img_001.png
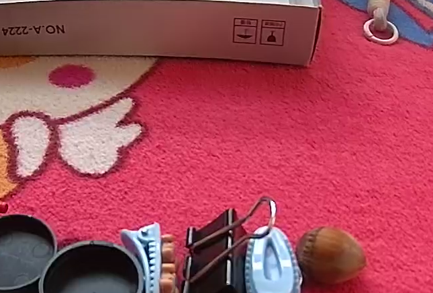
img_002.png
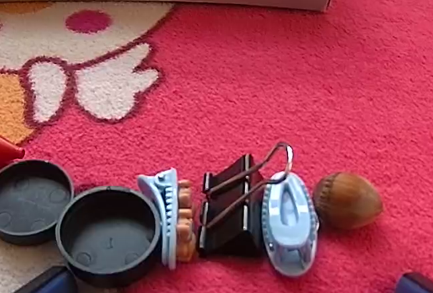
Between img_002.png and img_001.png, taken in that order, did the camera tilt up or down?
Up
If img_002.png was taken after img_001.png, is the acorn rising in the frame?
Yes
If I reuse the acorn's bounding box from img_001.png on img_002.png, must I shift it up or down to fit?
Up
